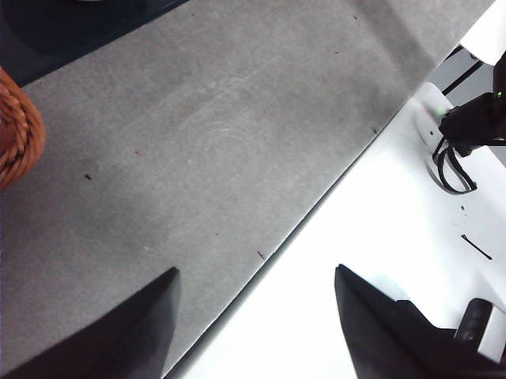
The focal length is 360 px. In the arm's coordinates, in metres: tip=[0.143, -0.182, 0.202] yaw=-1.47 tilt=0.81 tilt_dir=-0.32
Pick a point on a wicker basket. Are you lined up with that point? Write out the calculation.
Wicker basket: pixel (21, 125)
Spot straight below the gripper: (170, 305)
Gap right in the image ≈ -0.107 m
Gap up in the image ≈ 0.097 m
Image right, in the arm's axes = (cos(yaw), sin(yaw)) = (cos(-1.47), sin(-1.47)) = (0.101, -0.995)
Image up, in the arm's axes = (-sin(yaw), cos(yaw)) = (0.995, 0.101)
Move = gap right * image right + gap up * image up = -0.107 * (0.101, -0.995) + 0.097 * (0.995, 0.101) = (0.086, 0.116) m
Target = tip + move = (0.143, -0.182) + (0.086, 0.116) = (0.229, -0.066) m
Distance to move = sqrt(0.086^2 + 0.116^2) = 0.144 m
Lined up (within 0.02 m)? 0.144 >= 0.02, so no
